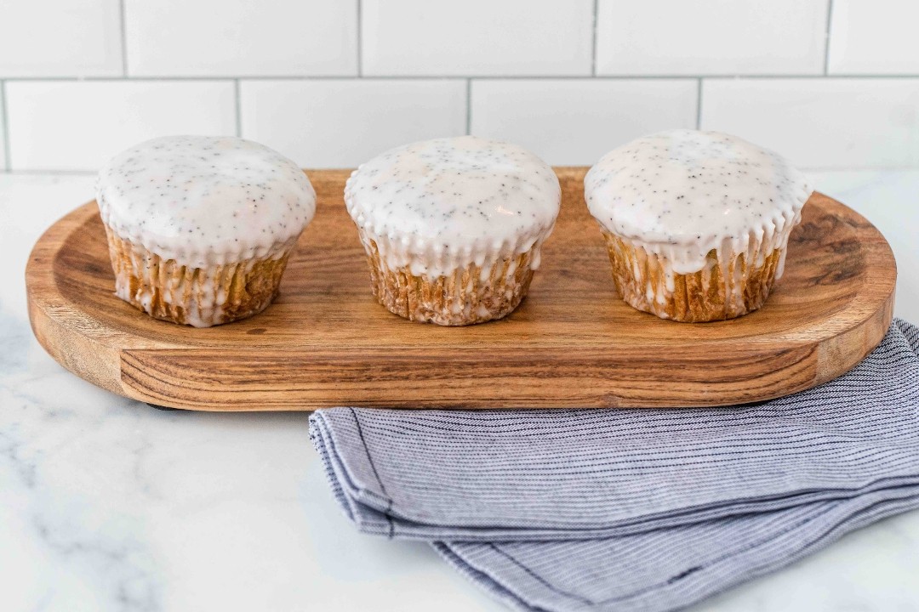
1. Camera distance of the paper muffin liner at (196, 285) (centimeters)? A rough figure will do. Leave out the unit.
65
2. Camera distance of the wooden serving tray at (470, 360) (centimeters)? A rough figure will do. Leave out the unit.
61
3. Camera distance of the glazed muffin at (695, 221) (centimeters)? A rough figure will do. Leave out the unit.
65
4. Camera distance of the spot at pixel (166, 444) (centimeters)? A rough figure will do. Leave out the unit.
60
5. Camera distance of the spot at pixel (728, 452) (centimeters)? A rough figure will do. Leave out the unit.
59
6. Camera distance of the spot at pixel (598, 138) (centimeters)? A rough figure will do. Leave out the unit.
86
